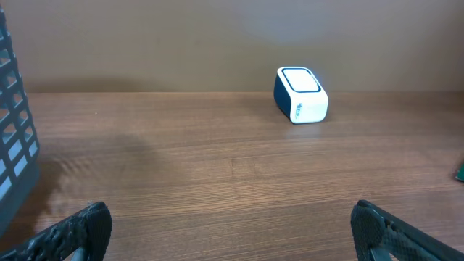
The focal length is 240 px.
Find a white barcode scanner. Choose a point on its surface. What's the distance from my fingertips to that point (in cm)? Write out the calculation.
Where the fingertips would meet: at (231, 214), depth ~ 9.5 cm
White barcode scanner: at (300, 95), depth ~ 47.9 cm
Ahead = object depth - fingertip depth = 47.9 - 9.5 = 38.4 cm
Right of the fingertips ~ 13.7 cm
Down from the fingertips ~ -10.7 cm
Total distance = sqrt(ahead**2 + right**2 + down**2) = sqrt(38.4**2 + 13.7**2 + (-10.7)**2) = 42.2 cm
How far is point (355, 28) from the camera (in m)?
0.591
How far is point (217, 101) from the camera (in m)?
0.561
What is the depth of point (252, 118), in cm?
50.8
